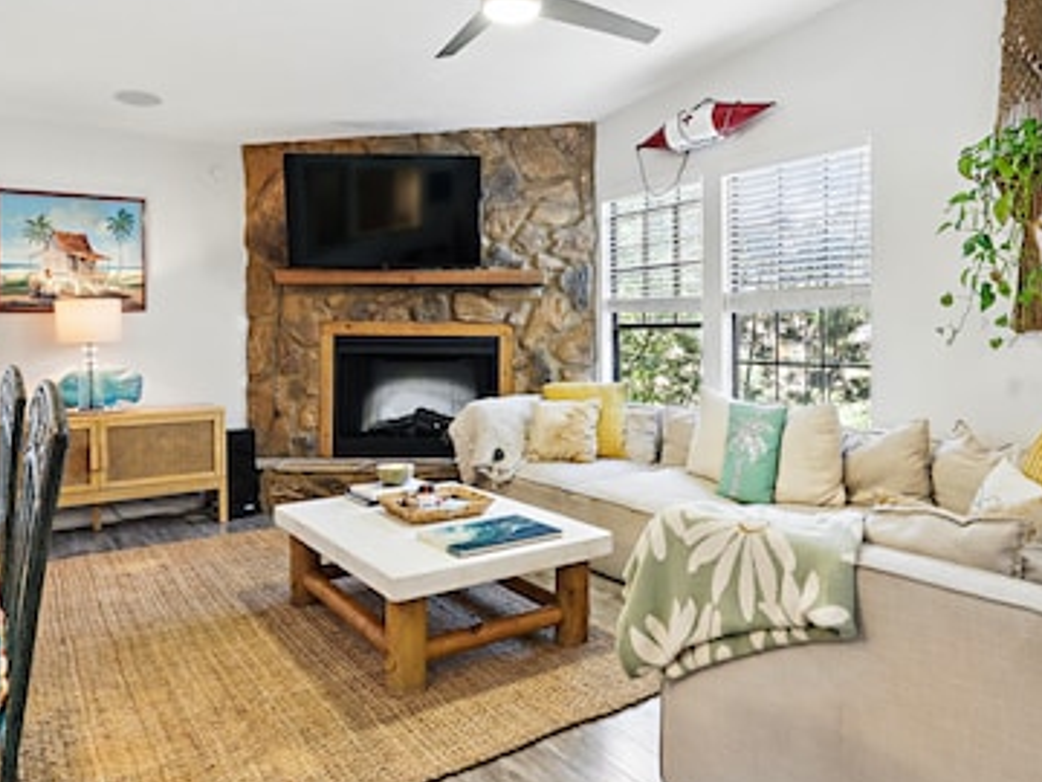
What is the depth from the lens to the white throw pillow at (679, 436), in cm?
437.5
